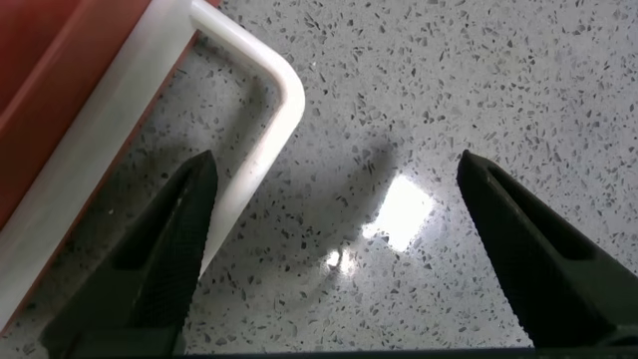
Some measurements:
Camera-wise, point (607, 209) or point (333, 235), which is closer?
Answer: point (333, 235)
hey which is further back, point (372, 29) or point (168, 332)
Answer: point (372, 29)
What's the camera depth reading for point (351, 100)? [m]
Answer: 0.152
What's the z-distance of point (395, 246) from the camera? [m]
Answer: 0.163
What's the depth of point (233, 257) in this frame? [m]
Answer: 0.151
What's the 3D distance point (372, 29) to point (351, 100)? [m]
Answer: 0.034
